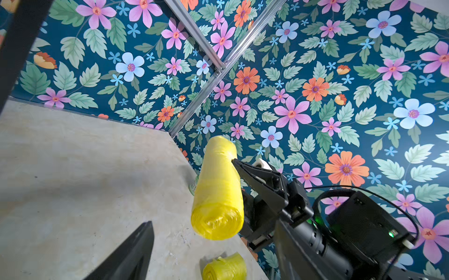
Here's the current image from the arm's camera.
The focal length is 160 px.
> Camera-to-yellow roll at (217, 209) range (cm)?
It's about 14.0 cm away.
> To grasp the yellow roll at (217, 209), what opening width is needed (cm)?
4.6 cm, roughly.
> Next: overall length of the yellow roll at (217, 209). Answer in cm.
Around 12.8 cm long.
